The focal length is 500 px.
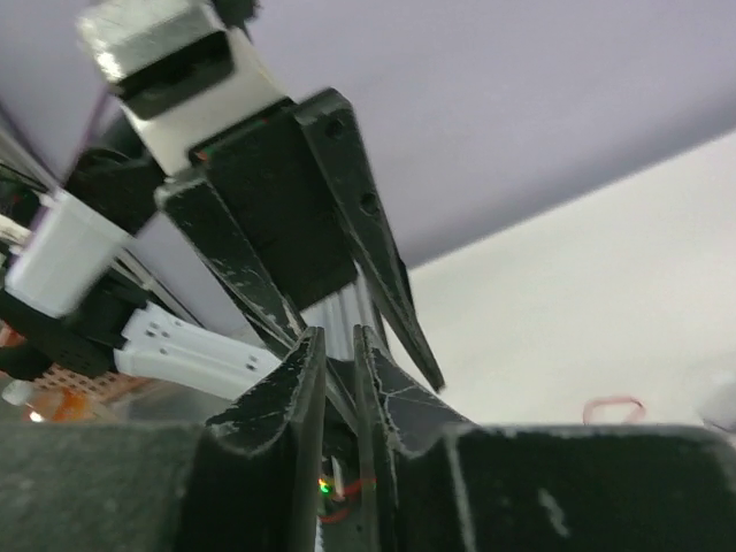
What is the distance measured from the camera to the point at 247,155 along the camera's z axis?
189 millimetres

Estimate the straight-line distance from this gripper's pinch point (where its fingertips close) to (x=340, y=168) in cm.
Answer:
7.5

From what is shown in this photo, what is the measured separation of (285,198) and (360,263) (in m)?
0.041

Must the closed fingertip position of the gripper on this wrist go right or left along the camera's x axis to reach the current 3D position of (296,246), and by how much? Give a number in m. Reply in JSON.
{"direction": "left", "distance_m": 0.022}

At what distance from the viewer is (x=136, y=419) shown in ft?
2.680

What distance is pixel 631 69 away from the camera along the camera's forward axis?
683 millimetres

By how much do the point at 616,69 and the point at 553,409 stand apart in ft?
1.516

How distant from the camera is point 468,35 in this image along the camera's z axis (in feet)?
2.043

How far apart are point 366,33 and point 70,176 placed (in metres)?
0.424

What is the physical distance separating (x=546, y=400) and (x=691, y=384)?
137mm

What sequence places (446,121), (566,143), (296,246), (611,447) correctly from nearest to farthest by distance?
(611,447) → (296,246) → (446,121) → (566,143)

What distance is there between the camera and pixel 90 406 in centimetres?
69.7

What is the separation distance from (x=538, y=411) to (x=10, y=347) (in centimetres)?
75.5

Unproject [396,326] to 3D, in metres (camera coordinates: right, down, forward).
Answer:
(0.011, 0.020, 0.205)

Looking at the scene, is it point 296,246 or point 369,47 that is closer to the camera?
point 296,246

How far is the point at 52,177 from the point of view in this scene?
2.070ft

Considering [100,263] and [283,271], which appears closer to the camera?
[283,271]

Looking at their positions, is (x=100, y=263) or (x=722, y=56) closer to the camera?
(x=100, y=263)

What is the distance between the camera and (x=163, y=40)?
0.500ft

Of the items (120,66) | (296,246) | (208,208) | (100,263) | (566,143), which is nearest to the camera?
(120,66)

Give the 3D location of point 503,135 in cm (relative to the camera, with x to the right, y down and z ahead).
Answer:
(19.1, -20.0, 71.6)

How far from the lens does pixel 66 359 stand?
46.0cm

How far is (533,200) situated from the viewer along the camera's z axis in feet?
2.610

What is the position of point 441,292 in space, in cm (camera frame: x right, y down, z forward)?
(10.5, 2.4, 73.0)

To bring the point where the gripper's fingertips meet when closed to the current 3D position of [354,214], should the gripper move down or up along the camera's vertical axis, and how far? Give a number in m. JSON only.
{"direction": "up", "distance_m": 0.042}

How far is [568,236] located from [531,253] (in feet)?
0.178

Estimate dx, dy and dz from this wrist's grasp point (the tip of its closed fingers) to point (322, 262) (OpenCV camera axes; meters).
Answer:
(-0.012, -0.023, 0.077)
